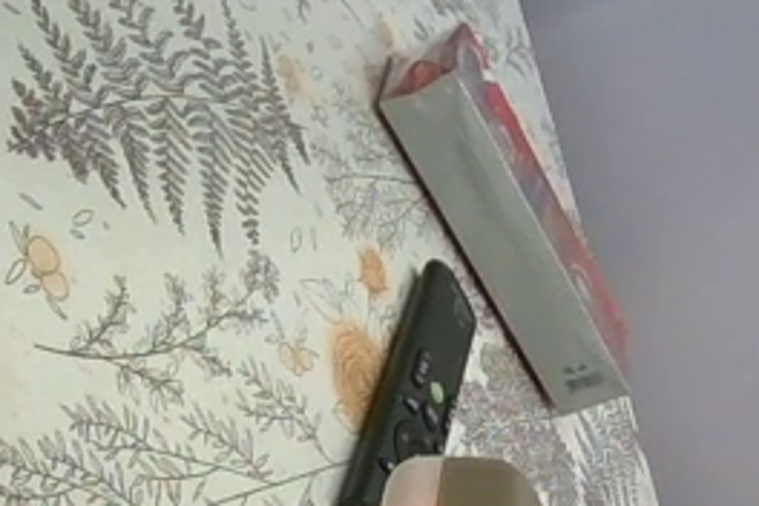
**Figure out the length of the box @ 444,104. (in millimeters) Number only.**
196

